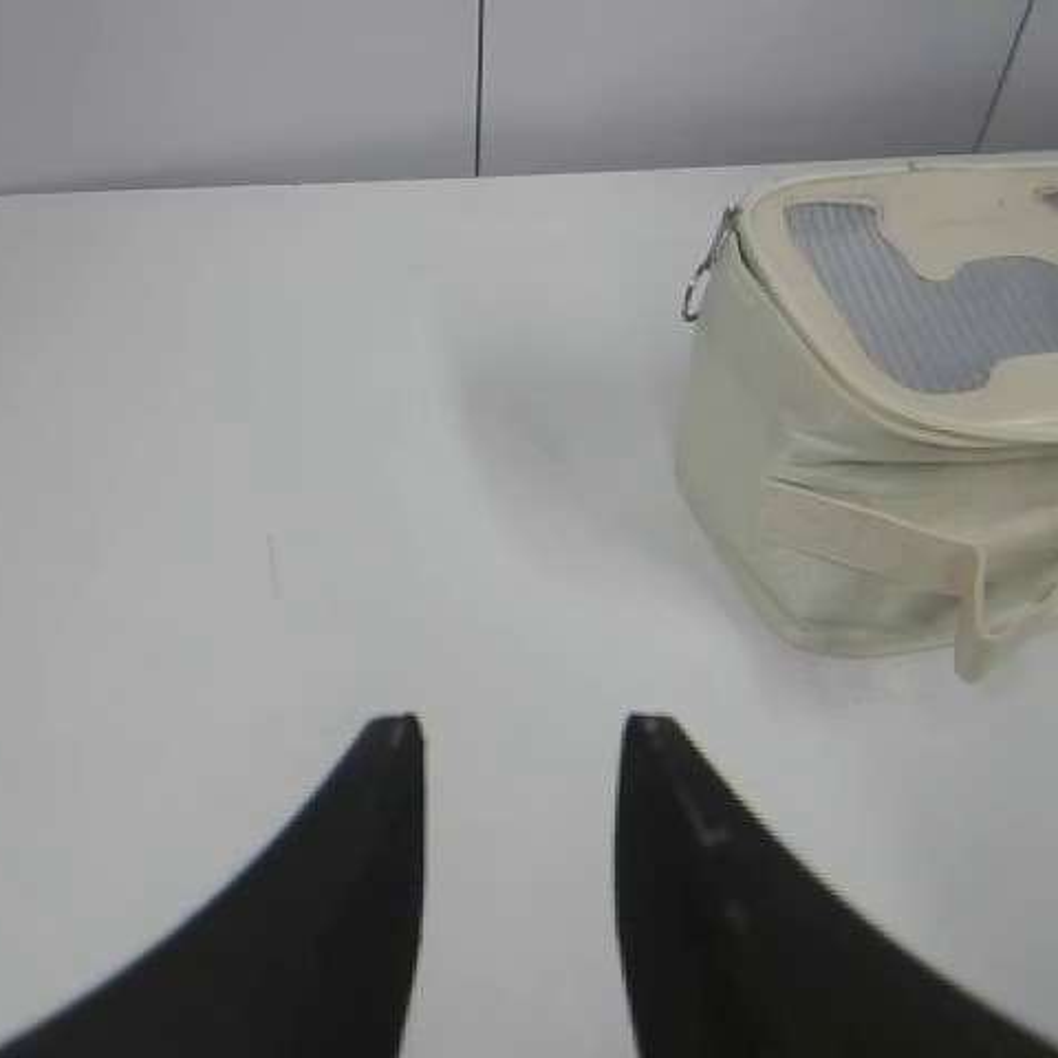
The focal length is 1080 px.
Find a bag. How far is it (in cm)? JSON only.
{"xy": [893, 532], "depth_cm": 39.0}
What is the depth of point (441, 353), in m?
0.592
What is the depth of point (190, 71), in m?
0.661
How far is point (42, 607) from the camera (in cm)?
46.7
